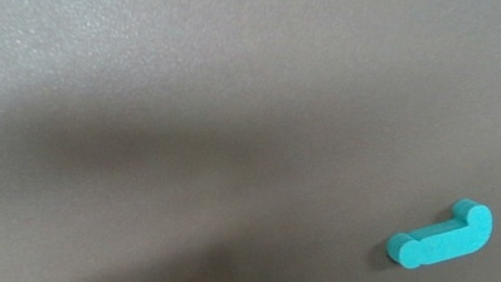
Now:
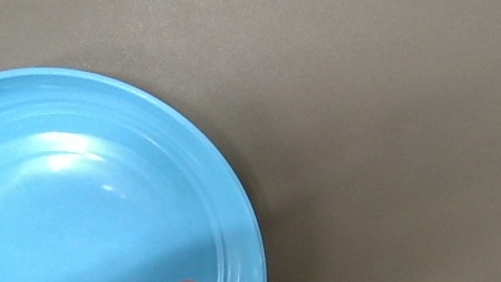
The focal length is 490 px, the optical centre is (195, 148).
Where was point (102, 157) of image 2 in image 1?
out of view
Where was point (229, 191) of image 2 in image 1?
out of view
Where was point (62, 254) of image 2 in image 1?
out of view
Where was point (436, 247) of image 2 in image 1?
out of view
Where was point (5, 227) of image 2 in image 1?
out of view
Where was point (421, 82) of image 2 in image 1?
out of view
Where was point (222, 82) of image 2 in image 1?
out of view
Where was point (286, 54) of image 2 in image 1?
out of view
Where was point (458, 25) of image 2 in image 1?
out of view
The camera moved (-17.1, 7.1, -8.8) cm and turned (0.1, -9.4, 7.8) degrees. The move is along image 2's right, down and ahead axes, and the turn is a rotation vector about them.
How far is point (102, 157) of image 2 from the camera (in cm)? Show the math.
Match in image 1: out of view, so can't triangulate
Estimated depth ≈ 23.7 cm
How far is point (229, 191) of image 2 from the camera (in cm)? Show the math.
Match in image 1: out of view, so can't triangulate
Estimated depth ≈ 22.4 cm
